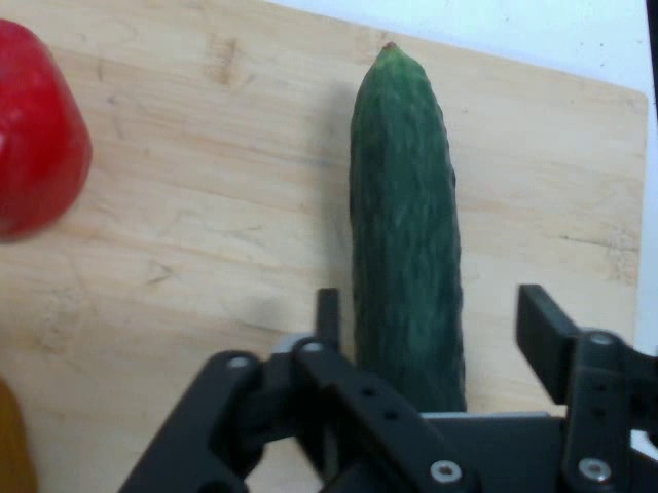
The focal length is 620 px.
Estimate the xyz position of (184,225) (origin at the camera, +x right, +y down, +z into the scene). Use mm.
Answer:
(-57, -8, 246)

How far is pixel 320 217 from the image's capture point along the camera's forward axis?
253 millimetres

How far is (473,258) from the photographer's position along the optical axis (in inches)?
10.11

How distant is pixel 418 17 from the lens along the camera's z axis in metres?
0.291

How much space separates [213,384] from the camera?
0.128 metres

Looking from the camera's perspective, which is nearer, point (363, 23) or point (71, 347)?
point (71, 347)

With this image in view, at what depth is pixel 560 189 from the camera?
0.270 meters

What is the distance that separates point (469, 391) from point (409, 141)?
0.102 metres

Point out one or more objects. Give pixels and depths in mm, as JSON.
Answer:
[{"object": "wooden cutting board", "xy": [184, 236], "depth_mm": 245}, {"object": "red toy pepper", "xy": [30, 134], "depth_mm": 192}, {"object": "long dark green cucumber", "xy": [405, 226], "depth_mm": 201}]

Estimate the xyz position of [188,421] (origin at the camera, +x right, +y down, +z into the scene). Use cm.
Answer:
(-2.6, 3.3, 11.5)

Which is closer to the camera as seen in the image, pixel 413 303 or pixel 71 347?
pixel 413 303

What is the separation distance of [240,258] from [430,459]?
0.159 meters

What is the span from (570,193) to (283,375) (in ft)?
0.591

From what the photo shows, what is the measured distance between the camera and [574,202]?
0.268 metres

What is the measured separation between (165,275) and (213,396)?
12.4 cm

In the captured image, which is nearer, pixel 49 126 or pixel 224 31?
pixel 49 126

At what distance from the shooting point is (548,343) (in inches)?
6.36

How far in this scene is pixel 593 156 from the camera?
0.904 feet
